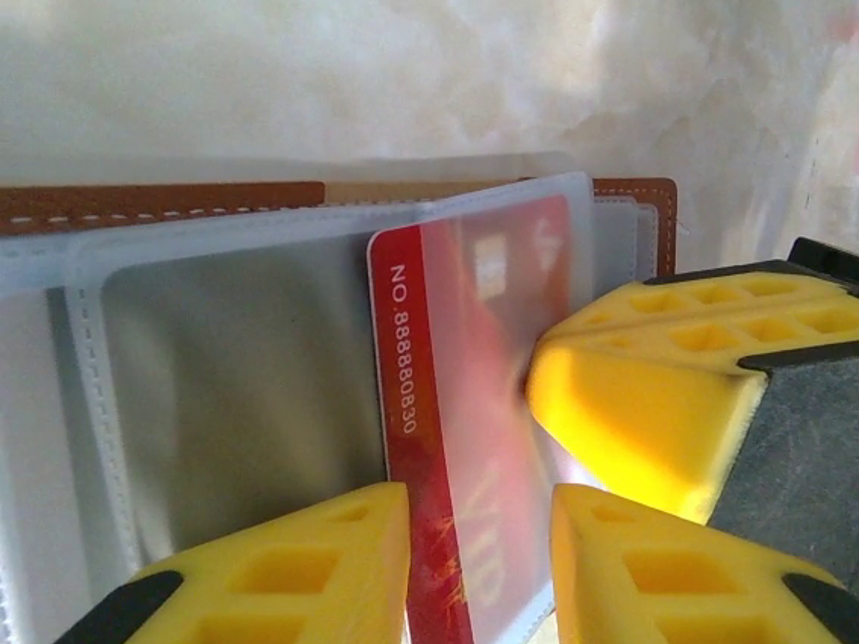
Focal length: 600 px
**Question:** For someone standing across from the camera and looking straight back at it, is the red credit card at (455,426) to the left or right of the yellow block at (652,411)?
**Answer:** right

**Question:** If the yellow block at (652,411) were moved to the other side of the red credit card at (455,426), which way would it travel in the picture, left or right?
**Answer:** left

